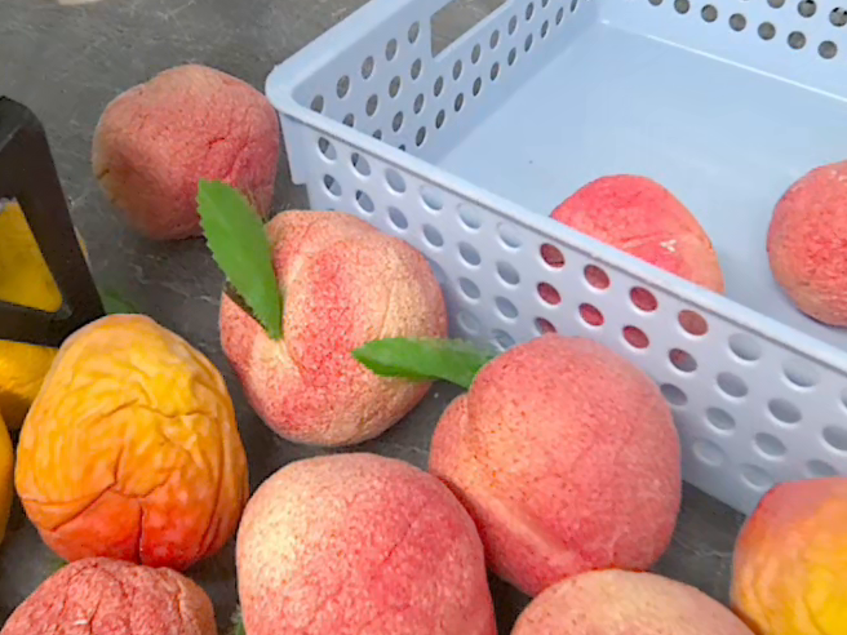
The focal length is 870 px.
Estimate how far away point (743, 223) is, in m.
0.361
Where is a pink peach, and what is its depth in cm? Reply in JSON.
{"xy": [362, 562], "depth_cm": 19.4}
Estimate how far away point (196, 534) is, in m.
0.245
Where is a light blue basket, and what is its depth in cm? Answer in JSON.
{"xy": [697, 29], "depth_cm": 44.5}
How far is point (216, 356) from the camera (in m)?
0.329
